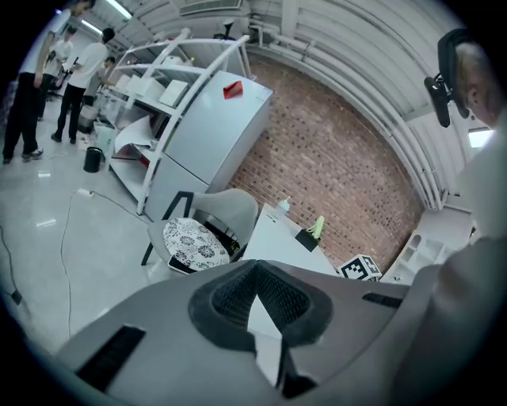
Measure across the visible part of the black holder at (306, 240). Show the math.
True span: about 13.8 cm
Opposite edges: (299, 232), (316, 246)
Apparent span = sqrt((316 - 299)^2 + (246 - 232)^2) = 22 px
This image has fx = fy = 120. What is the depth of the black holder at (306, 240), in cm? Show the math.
Depth = focal length * true span / apparent span = 120 * 13.8 / 22 = 75.3 cm
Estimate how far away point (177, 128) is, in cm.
78.5
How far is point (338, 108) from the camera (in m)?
1.148
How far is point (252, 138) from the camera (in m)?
1.081
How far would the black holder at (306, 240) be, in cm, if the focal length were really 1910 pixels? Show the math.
Depth = focal length * true span / apparent span = 1910 * 13.8 / 22 = 1198.1 cm
